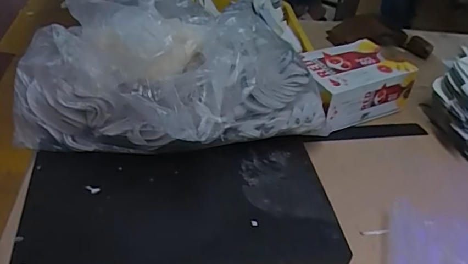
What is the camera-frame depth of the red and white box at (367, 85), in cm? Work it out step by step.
Opposite edges: (320, 96), (418, 68)
Actual span across the line of sight ~ 14.7 cm
Span in pixels = sqrt((418 - 320)**2 + (96 - 68)**2) = 102 px
Focal length ~ 420 px
Depth = focal length * actual span / span in pixels = 420 * 14.7 / 102 = 60.5 cm
